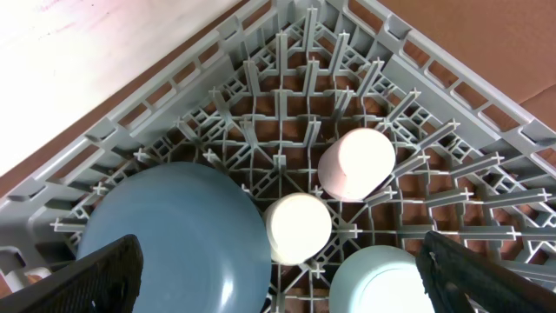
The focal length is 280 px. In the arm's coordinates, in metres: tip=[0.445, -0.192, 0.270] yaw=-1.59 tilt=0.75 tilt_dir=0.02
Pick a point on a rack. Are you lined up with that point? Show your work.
Rack: at (287, 113)
Spot straight below the gripper: (283, 252)
Offset right in the picture ≈ 0.004 m
Offset up in the picture ≈ 0.183 m
Picture right, in the arm's axes = (cos(yaw), sin(yaw)) = (cos(-1.59), sin(-1.59)) = (-0.019, -1.000)
Picture up, in the arm's axes = (-sin(yaw), cos(yaw)) = (1.000, -0.019)
Move = offset right × picture right + offset up × picture up = 0.004 × (-0.019, -1.000) + 0.183 × (1.000, -0.019) = (0.183, -0.007) m
Goal = tip + move = (0.445, -0.192) + (0.183, -0.007) = (0.628, -0.199) m
Distance to move = √(0.183² + (-0.007)²) = 0.183 m
Lined up (within 0.02 m)? 0.183 ≥ 0.02, so no
